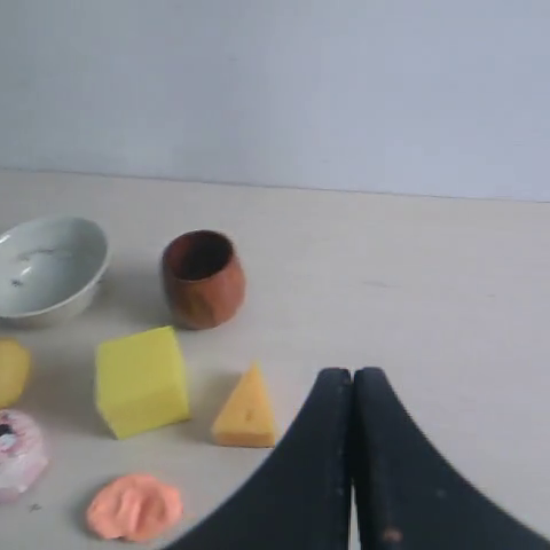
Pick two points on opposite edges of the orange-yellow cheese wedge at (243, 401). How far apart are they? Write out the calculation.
Physical size ≈ 5.8 cm
Edges: (243, 374), (243, 446)
Size in pixels = 446 − 374 = 72 px
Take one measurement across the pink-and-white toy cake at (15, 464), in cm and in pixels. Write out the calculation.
Physical size ≈ 6.7 cm
Edges: (15, 410), (15, 499)
Size in pixels = 499 − 410 = 89 px
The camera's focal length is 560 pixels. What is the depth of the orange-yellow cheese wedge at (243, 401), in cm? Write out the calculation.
Depth = focal length × physical size / size in pixels = 560 × 5.8 / 72 = 45.1 cm
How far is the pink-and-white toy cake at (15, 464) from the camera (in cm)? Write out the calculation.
Depth = focal length × physical size / size in pixels = 560 × 6.7 / 89 = 42.2 cm
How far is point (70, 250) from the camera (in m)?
0.60
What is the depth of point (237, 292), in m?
0.54
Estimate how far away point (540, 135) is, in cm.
60.7
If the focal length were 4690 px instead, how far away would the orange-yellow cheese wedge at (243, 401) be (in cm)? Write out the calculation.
Depth = focal length × physical size / size in pixels = 4690 × 5.8 / 72 = 377.8 cm
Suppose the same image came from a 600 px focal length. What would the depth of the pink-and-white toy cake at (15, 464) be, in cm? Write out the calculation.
Depth = focal length × physical size / size in pixels = 600 × 6.7 / 89 = 45.2 cm
